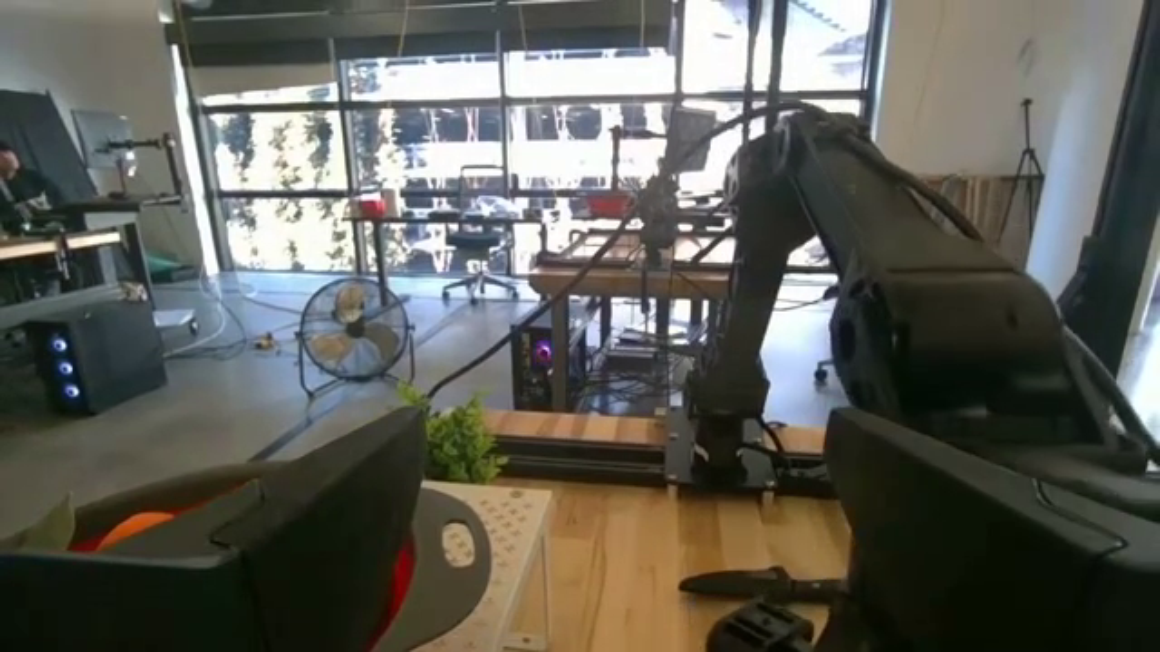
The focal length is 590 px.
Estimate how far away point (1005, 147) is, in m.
3.787
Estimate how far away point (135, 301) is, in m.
3.052
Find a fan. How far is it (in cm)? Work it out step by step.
Location: (356, 326)
Endpoints: (299, 343), (407, 320)
Size in the image = sqrt((407 - 299)^2 + (343 - 320)^2) = 110 px
Physical size ≈ 56.2 cm
Depth = focal length * physical size / size in the image = 590 * 56.2 / 110 = 301.4 cm
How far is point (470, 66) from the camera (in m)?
4.405
